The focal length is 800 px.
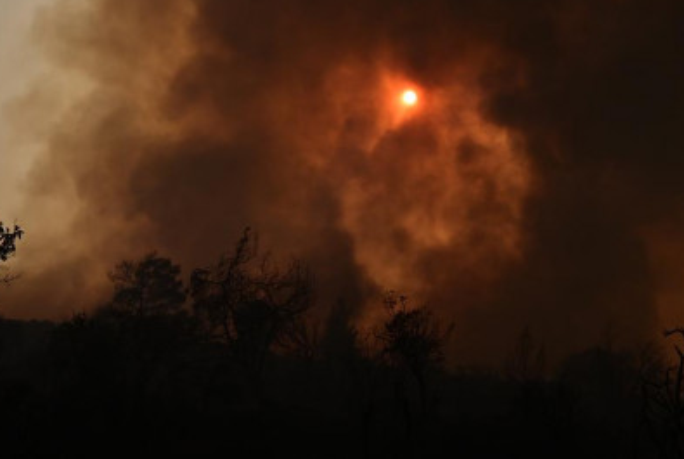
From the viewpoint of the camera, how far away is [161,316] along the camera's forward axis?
71.1m

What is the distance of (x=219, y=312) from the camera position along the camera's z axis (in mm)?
66038

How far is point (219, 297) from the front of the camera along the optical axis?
66648 mm

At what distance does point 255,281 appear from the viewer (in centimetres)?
6078

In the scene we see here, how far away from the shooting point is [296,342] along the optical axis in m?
76.4

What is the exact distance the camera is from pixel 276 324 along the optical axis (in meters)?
63.1

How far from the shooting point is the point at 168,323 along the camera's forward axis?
68.1 m

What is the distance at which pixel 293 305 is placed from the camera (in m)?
70.1
